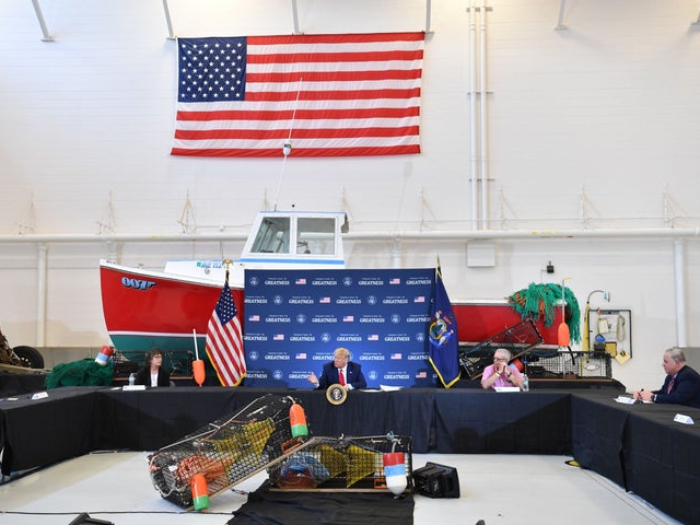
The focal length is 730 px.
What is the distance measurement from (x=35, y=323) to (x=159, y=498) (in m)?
11.2

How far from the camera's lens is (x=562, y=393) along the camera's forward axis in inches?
311

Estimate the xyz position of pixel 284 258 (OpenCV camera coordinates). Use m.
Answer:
(-1.10, -0.07, 12.32)

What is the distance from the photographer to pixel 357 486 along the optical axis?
20.2 ft

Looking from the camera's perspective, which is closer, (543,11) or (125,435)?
(125,435)

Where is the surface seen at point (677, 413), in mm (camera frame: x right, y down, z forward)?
(2649, 1226, 5944)

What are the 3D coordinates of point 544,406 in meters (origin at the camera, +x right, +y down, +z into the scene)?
(2.09, 1.55, 7.89)

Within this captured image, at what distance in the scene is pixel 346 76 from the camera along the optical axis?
1577 centimetres

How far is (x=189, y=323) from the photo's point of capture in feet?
38.4

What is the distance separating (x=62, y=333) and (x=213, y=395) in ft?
29.6

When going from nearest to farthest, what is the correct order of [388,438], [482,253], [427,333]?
[388,438], [427,333], [482,253]

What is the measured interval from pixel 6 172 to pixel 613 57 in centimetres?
1346

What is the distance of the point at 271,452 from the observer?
614 centimetres

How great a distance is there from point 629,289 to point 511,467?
8913 mm

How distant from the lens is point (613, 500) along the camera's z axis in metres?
5.93

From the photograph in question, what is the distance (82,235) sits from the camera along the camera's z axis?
15.6 m

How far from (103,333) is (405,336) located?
7780 millimetres

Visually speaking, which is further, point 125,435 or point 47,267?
point 47,267

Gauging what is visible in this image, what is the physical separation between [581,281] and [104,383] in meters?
9.57

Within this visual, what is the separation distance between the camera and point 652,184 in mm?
15283

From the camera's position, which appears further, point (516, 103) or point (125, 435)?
point (516, 103)

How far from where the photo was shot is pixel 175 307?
1162cm

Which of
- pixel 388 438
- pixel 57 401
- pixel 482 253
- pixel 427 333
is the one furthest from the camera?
pixel 482 253
